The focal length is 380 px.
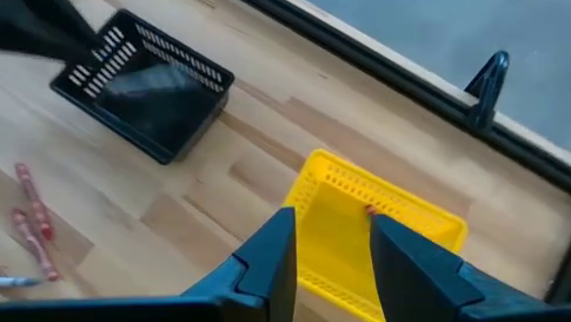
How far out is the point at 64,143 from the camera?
43.2cm

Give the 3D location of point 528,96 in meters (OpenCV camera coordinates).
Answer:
(0.871, -0.233, 1.315)

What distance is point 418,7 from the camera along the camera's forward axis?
145.2 centimetres

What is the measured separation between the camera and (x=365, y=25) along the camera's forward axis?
1443 mm

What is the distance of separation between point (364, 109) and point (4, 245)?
40.1 centimetres

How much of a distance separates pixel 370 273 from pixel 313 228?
0.070 meters

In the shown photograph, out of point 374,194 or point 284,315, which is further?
point 374,194

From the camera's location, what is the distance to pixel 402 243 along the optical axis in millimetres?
83

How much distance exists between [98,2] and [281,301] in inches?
20.52

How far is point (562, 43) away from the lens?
1372 millimetres

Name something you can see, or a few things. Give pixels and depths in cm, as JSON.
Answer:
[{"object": "yellow bin", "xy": [338, 240], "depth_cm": 38.0}]

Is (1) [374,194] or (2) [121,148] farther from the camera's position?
(2) [121,148]

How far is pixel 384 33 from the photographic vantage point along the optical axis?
1.427m

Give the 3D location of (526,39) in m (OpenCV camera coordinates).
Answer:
(0.913, -0.459, 1.384)

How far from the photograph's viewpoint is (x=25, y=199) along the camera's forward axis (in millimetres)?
415

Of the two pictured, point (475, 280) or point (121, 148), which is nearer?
point (475, 280)

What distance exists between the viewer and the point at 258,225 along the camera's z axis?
0.392 meters

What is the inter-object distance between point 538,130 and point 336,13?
84.8 cm
